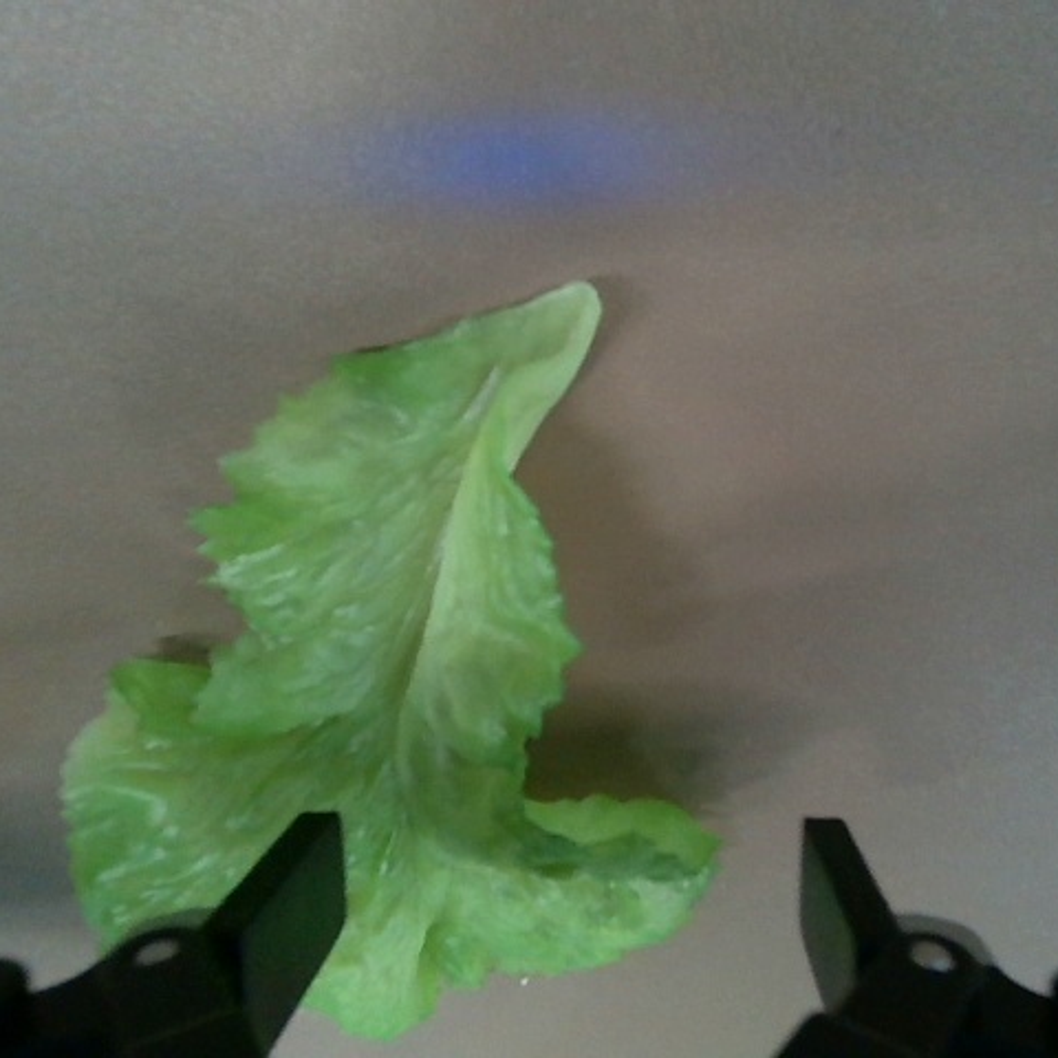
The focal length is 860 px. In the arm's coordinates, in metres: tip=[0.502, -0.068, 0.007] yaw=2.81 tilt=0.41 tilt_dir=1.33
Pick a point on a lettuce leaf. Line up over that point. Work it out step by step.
Lettuce leaf: at (378, 545)
Going straight down, the gripper lands at: (579, 843)
Error right in the image: about -0.027 m
Error up in the image: about 0.070 m
Image right, in the arm's axes = (cos(yaw), sin(yaw)) = (cos(2.81), sin(2.81)) = (-0.946, 0.326)
Image up, in the arm's axes = (-sin(yaw), cos(yaw)) = (-0.326, -0.946)
Move = error right * image right + error up * image up = -0.027 * (-0.946, 0.326) + 0.070 * (-0.326, -0.946) = (0.003, -0.075) m
Target = tip + move = (0.502, -0.068) + (0.003, -0.075) = (0.505, -0.143) m
Distance to move = sqrt(0.003^2 + (-0.075)^2) = 0.075 m
Lined up to begin with (within 0.02 m)? 0.075 >= 0.02, so no
